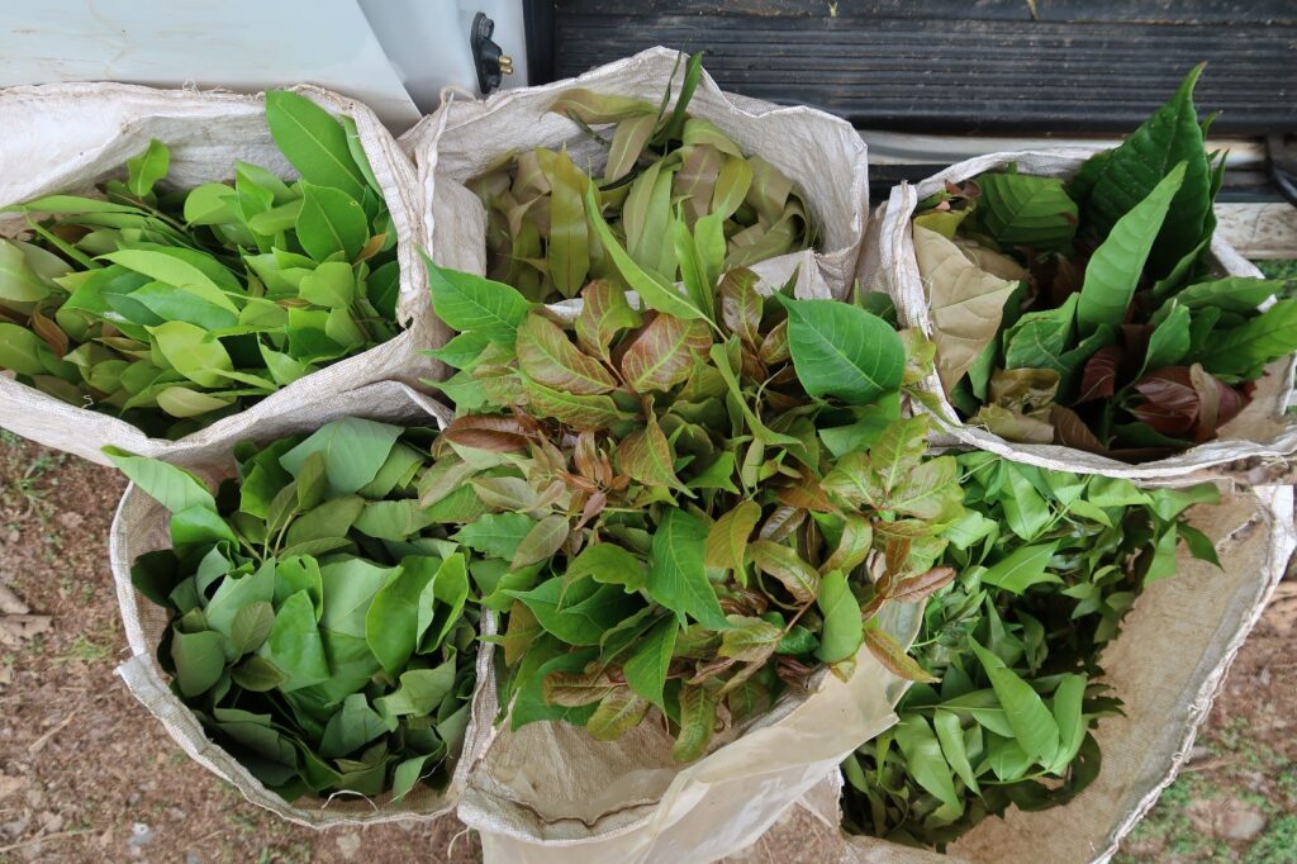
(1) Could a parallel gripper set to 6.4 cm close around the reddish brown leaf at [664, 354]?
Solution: yes
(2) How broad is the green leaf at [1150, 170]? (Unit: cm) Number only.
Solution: 11.7
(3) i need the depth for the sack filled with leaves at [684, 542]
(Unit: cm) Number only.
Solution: 88.7
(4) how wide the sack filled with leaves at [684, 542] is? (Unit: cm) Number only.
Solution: 44.0
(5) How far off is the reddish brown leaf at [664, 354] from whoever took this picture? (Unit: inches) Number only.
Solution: 34.6
